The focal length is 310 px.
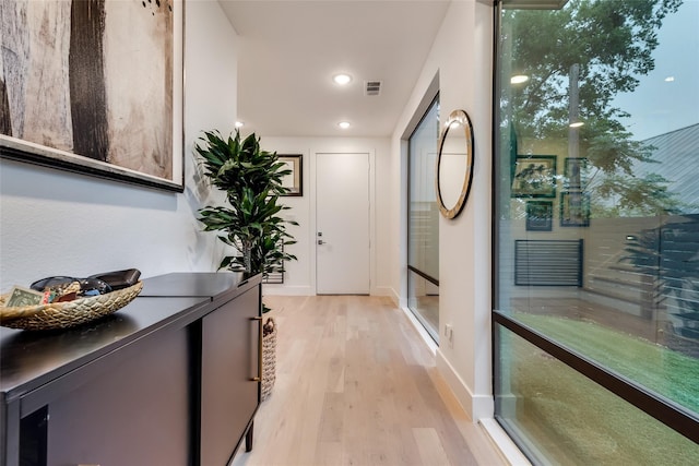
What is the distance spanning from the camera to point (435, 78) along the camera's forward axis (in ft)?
8.28

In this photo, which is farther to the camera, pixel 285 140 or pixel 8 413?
pixel 285 140

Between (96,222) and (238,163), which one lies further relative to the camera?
(238,163)

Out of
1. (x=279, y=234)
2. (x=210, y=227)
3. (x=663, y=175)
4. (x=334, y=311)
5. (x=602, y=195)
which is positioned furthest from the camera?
(x=334, y=311)

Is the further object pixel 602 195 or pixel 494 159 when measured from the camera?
pixel 494 159

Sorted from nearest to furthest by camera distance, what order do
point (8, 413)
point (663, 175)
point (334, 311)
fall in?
point (8, 413)
point (663, 175)
point (334, 311)

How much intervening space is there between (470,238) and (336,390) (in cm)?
128

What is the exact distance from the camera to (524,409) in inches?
58.1

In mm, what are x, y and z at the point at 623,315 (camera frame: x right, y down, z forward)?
(831, 252, 954)

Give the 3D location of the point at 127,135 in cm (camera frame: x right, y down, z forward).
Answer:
(-85, -37, 121)

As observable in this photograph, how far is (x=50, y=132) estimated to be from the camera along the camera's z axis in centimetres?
89

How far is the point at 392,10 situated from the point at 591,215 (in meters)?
1.82

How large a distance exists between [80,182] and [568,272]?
175 centimetres

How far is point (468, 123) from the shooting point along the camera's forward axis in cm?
180

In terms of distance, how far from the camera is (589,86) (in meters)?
1.10

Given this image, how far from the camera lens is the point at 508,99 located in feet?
5.34

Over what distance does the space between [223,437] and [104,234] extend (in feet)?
2.71

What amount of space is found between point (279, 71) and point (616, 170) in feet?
8.91

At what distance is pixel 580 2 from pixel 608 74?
372mm

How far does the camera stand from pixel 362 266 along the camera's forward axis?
5.01 m

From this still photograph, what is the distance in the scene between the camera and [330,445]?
153cm

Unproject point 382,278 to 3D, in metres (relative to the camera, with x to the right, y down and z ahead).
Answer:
(0.53, 0.73, 5.01)

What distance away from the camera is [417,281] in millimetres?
3816
